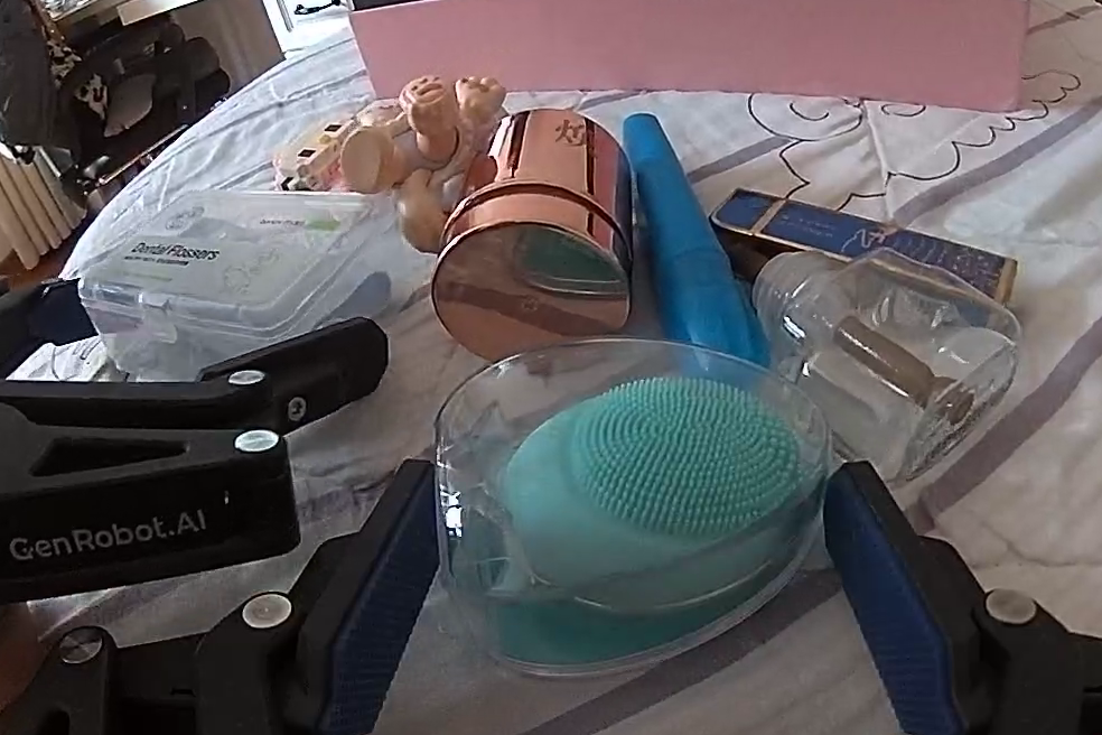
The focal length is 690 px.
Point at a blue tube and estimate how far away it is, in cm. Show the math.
Position in the image: (691, 239)
Endpoints: (650, 264), (713, 233)
Size in the image = sqrt((713 - 650)^2 + (264 - 233)^2) = 70 px
True size ≈ 1.6 cm
Distance = focal length * true size / size in the image = 690 * 1.6 / 70 = 15.8 cm
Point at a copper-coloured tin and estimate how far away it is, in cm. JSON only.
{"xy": [534, 250], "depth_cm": 14.3}
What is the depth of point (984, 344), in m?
0.134
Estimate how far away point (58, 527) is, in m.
0.072
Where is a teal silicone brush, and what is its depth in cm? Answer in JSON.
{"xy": [646, 485], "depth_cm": 10.6}
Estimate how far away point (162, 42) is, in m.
1.347
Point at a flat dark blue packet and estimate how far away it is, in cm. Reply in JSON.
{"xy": [870, 239], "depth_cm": 16.0}
